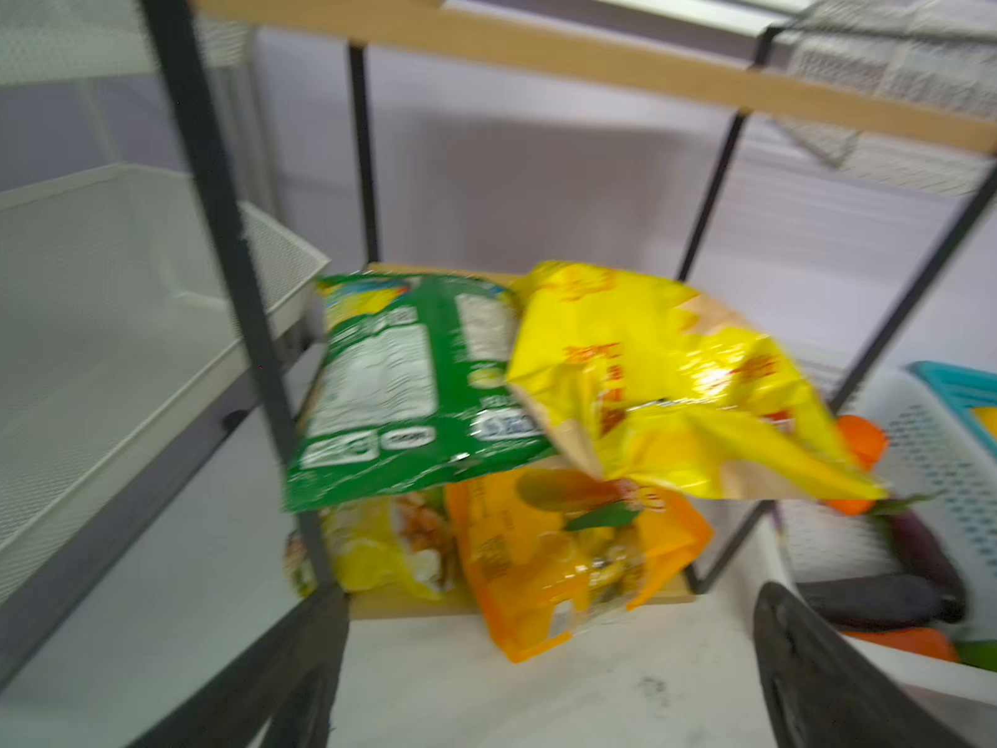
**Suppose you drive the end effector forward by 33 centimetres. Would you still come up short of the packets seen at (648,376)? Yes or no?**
no

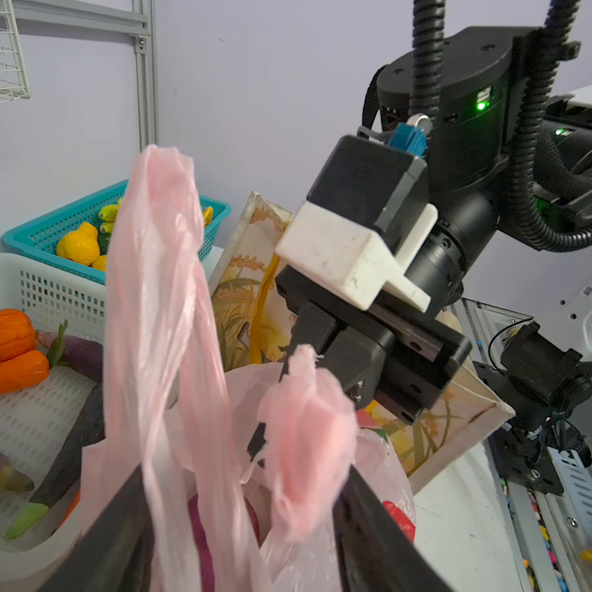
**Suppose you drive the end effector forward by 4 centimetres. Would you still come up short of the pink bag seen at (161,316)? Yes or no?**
no

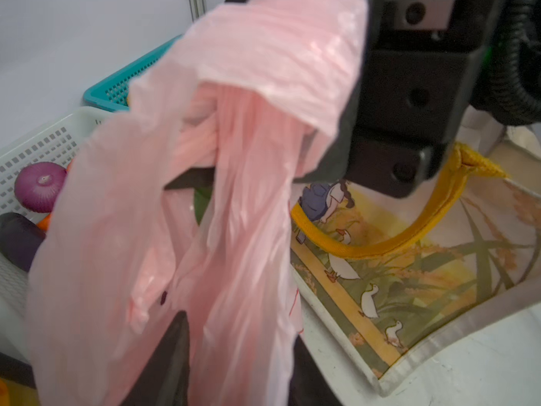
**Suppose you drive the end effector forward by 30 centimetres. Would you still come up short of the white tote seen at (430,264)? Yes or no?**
no

